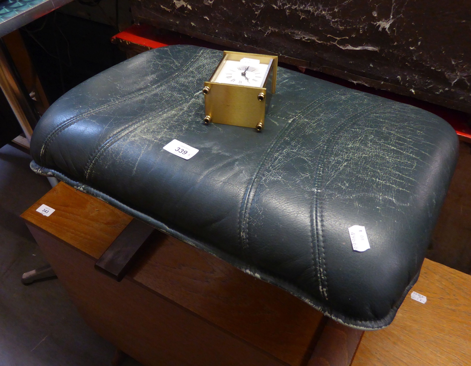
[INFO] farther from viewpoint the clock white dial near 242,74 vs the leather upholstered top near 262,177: the clock white dial
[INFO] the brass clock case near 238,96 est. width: 95 mm
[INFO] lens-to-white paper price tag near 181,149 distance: 678 mm
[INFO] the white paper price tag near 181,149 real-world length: 42 mm
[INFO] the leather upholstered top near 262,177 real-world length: 529 mm
